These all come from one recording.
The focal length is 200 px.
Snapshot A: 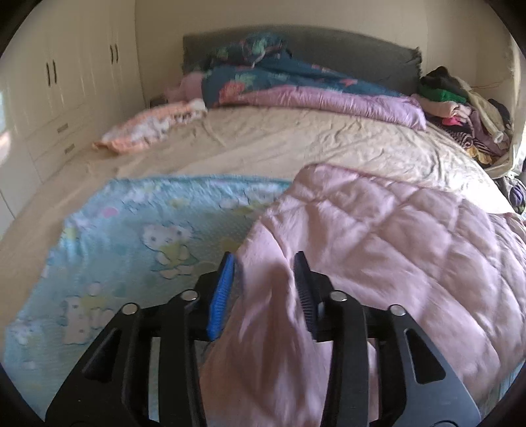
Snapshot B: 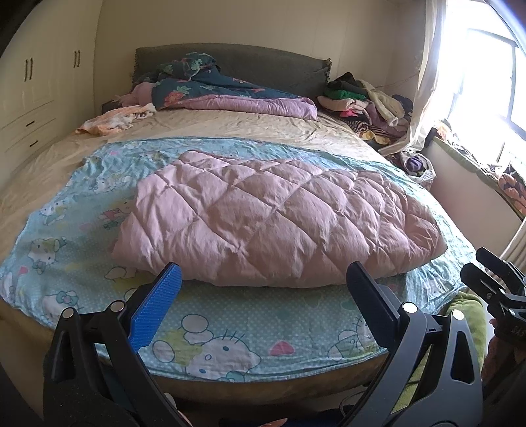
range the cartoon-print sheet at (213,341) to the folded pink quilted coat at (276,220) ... 17cm.
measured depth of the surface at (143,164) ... 51cm.
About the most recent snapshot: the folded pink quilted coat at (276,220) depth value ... 25cm.
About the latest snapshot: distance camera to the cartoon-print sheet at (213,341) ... 20cm.
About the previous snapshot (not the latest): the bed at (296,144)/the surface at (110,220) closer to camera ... The surface at (110,220).
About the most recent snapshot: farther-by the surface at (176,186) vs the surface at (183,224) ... 4cm.
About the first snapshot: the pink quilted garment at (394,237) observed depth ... 14cm.
